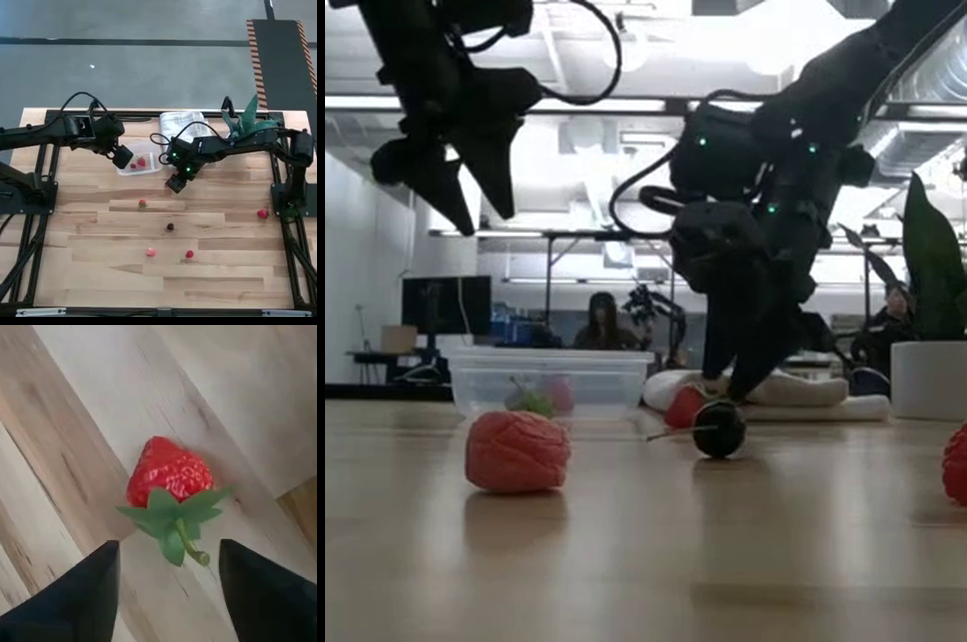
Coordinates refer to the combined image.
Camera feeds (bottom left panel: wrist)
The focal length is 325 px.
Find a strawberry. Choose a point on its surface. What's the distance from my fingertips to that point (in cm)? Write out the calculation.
Where the fingertips would meet: pixel (176, 553), depth: about 10.9 cm
Strawberry: pixel (169, 471), depth: about 10.4 cm
Ahead = object depth - fingertip depth = 10.4 - 10.9 = -0.5 cm
Right of the fingertips: about -0.3 cm
Down from the fingertips: about -2.7 cm
Distance = sqrt(ahead^2 + right^2 + down^2) = sqrt((-0.5)^2 + (-0.3)^2 + (-2.7)^2) = 2.8 cm
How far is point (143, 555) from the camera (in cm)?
14.6
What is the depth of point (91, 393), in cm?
14.4
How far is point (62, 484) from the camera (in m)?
0.157
